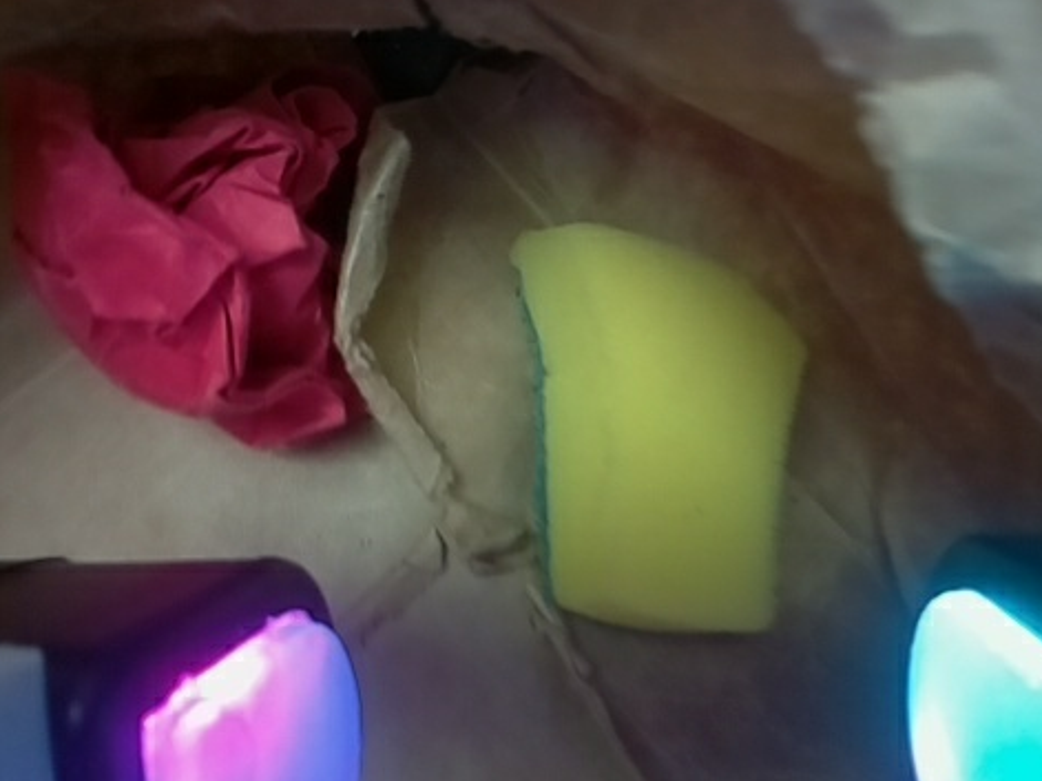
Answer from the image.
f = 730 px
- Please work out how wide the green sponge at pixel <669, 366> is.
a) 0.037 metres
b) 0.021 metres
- a
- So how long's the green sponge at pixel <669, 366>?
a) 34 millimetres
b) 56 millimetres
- b
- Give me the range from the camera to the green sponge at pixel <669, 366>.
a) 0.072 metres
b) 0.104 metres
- b
